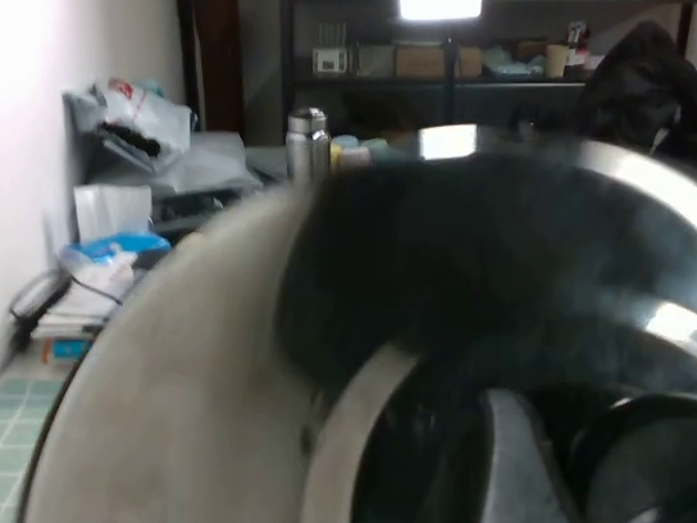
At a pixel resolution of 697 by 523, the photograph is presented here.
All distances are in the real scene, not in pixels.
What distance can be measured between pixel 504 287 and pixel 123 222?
1388mm

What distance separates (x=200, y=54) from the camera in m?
3.15

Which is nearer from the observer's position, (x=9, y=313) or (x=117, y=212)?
(x=9, y=313)

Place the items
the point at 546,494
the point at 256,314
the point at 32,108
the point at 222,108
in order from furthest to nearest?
the point at 222,108, the point at 32,108, the point at 256,314, the point at 546,494

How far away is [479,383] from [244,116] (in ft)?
11.34

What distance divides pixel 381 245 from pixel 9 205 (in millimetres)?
1084

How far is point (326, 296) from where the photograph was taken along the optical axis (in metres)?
0.14

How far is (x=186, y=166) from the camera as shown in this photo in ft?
5.55

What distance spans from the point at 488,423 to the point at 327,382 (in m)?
0.04

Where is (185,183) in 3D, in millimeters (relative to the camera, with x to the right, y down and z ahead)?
(-345, -164, 1630)

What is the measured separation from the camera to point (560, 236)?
0.14m

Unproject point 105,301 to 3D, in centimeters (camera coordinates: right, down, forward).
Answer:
(-35.2, 5.8, 112.2)

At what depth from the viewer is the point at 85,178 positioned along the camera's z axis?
1.52 m

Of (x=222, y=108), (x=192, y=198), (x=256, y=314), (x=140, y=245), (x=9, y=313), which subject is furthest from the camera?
(x=222, y=108)

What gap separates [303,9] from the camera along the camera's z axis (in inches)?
137.37

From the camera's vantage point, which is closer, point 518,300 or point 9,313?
point 518,300

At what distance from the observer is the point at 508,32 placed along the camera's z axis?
351.4cm

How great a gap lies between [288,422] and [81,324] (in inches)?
38.67

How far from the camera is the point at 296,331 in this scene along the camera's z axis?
14.2 centimetres

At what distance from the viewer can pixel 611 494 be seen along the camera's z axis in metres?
0.10

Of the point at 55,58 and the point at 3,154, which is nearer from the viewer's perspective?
the point at 3,154

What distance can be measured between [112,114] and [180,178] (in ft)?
0.63

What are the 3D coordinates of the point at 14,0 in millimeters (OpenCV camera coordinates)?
(-500, -391, 1164)
